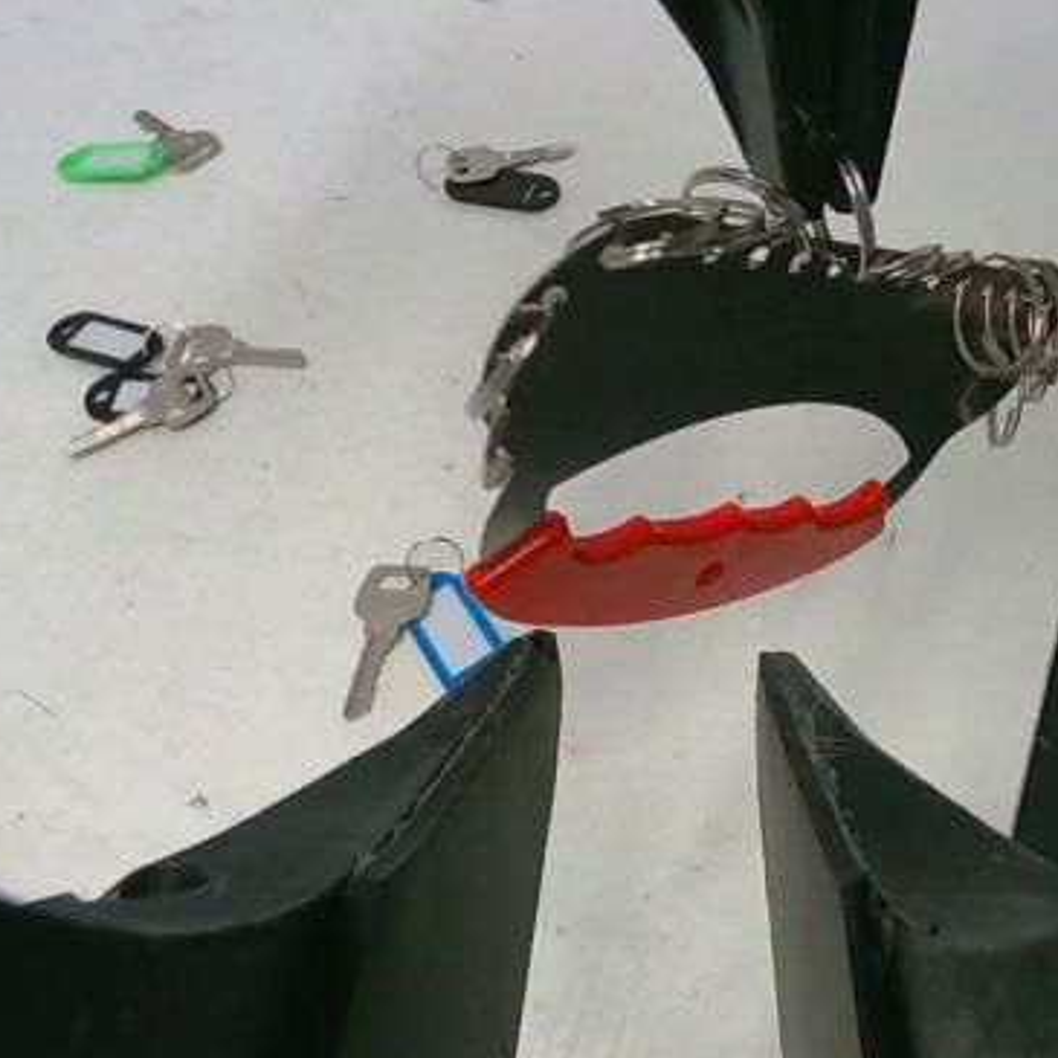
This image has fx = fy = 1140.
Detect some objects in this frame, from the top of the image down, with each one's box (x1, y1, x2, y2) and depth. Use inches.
1. key with green tag: [58, 110, 223, 183]; 18.9 in
2. key with black tag: [443, 168, 562, 212]; 18.1 in

